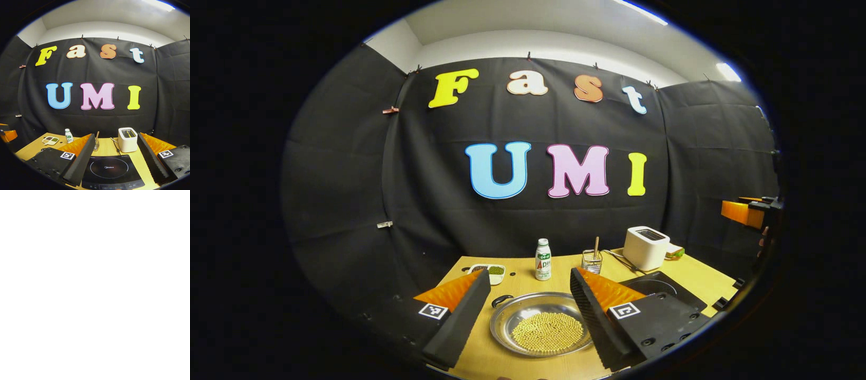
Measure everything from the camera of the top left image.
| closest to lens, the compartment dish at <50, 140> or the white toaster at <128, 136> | the white toaster |
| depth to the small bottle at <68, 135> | 59.9 centimeters |
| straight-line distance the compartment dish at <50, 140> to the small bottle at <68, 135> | 29.9 centimeters |
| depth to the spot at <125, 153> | 45.6 centimeters |
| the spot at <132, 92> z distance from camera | 91.1 centimeters |
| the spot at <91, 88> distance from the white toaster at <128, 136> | 63.6 centimeters |
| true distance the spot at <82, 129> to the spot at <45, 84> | 74.0 centimeters |
